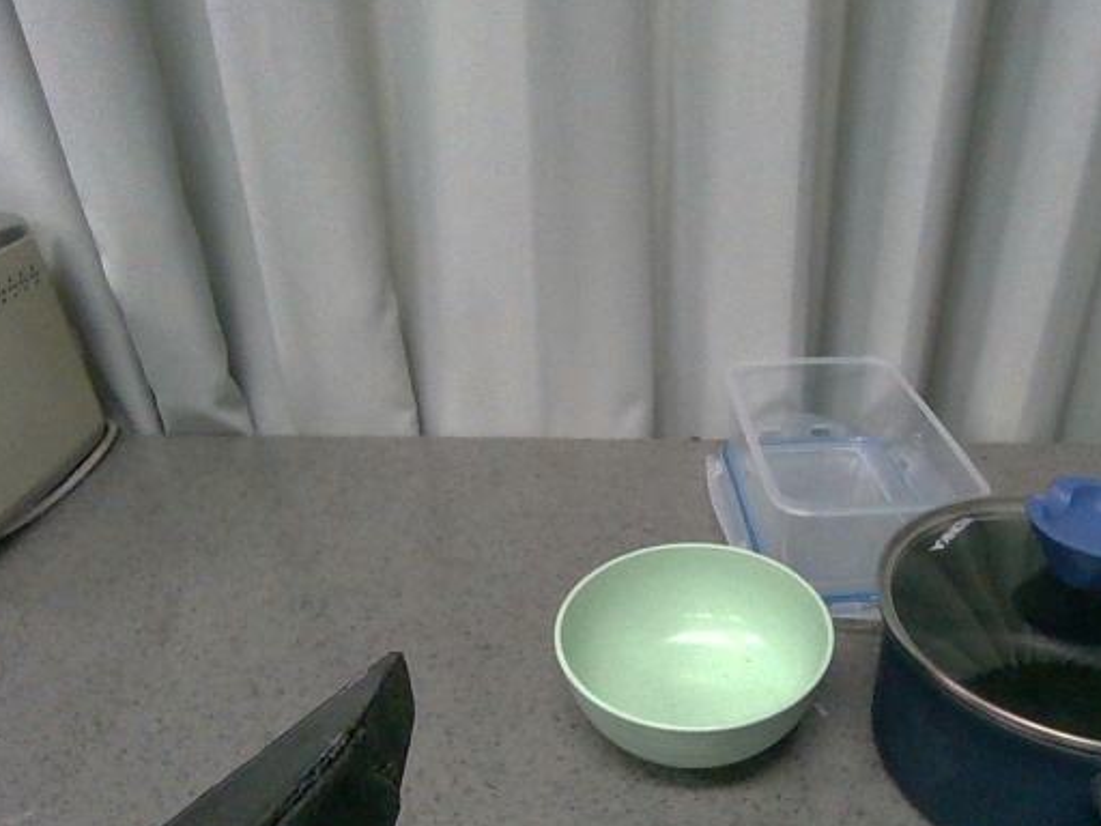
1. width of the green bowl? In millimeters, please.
around 133 mm
